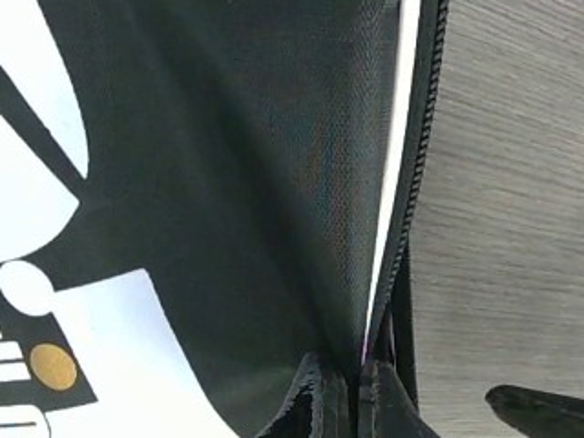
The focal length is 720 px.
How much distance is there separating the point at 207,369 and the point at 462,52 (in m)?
0.130

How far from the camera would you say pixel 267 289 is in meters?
0.173

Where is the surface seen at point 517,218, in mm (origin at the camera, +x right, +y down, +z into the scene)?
(87, 0, 271)

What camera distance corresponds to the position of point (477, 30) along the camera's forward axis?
0.232 meters

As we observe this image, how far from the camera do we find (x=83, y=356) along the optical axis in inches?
7.66

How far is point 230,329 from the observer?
182mm

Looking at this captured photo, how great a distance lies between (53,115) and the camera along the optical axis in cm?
17.2

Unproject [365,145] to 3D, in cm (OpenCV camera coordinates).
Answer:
(1.6, -1.5, 15.0)

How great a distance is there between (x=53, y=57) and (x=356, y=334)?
9.1 centimetres

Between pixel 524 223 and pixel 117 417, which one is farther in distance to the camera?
pixel 524 223

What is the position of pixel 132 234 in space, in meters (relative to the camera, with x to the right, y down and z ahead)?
(-0.039, 0.004, 0.180)

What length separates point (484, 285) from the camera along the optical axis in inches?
10.93

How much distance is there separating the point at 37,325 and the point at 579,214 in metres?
0.206

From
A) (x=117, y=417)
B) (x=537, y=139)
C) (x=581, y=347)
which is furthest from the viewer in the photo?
(x=581, y=347)

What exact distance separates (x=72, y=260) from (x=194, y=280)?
0.031 m

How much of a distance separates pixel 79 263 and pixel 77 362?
0.097 ft

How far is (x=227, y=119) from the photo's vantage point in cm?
16.1

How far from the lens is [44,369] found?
19.7 cm

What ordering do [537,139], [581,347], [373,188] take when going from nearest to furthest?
1. [373,188]
2. [537,139]
3. [581,347]

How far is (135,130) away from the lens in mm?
170

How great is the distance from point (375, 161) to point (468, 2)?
0.103 m

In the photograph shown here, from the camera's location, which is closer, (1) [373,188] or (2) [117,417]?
(1) [373,188]

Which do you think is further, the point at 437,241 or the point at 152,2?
the point at 437,241
